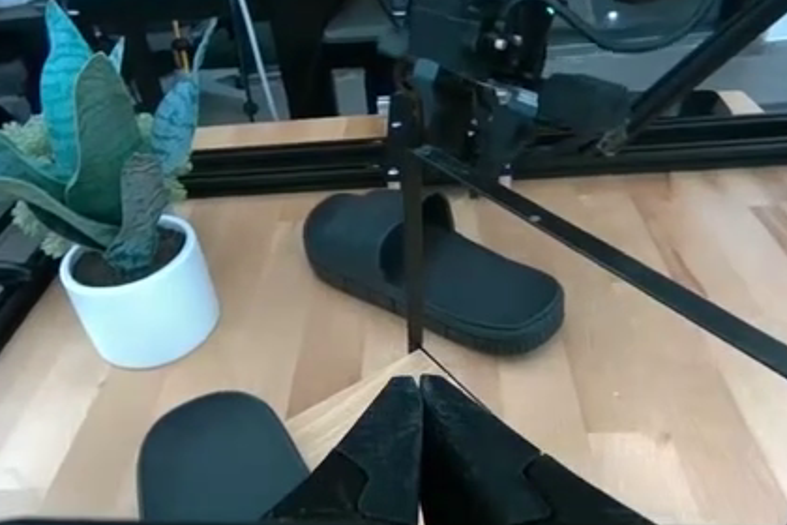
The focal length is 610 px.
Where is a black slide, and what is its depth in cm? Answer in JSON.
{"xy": [222, 465], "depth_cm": 28.6}
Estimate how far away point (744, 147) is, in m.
0.58
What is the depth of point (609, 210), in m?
0.55
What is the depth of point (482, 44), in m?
0.38
